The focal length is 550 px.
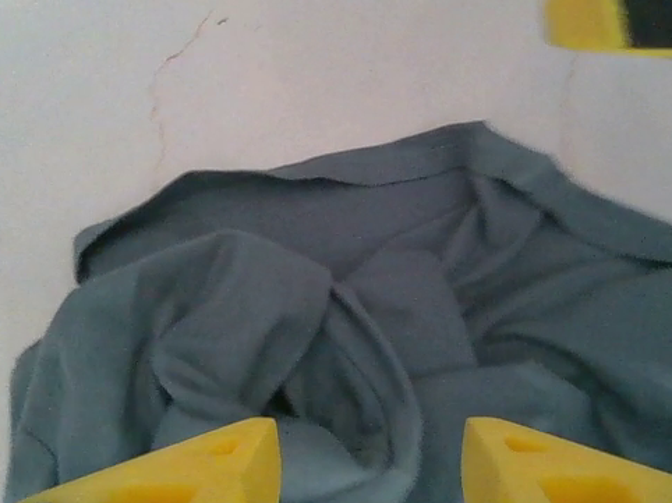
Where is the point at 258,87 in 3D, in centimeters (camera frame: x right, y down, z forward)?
(-4.9, -10.5, 34.9)

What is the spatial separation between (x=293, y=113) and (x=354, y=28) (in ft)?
0.258

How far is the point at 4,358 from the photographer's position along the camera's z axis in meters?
0.291

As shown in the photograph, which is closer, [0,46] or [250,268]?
[250,268]

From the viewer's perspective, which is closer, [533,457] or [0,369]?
[533,457]

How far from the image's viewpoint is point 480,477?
8.2 cm

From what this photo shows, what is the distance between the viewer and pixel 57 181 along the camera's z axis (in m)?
0.324

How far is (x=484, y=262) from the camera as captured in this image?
302 mm

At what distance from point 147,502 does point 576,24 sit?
0.156 m

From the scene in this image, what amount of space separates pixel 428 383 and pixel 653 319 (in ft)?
0.467

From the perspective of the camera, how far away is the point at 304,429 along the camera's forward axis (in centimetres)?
19.4

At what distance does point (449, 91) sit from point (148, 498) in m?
0.327

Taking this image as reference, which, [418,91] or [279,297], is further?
[418,91]

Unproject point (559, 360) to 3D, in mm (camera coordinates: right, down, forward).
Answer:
(116, 56, 280)

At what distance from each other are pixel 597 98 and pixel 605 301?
14.8 centimetres

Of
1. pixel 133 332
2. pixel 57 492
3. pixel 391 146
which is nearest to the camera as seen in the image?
pixel 57 492

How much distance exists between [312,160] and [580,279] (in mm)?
169

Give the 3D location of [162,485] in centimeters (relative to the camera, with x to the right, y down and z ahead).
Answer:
(-2.3, 3.1, 7.3)

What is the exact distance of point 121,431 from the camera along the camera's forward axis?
0.198 m

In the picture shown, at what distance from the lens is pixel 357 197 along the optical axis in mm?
322

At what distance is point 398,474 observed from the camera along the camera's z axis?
194mm

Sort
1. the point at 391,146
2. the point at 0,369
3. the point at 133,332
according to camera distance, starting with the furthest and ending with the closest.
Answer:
the point at 391,146 → the point at 0,369 → the point at 133,332

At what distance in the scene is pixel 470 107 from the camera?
350 millimetres
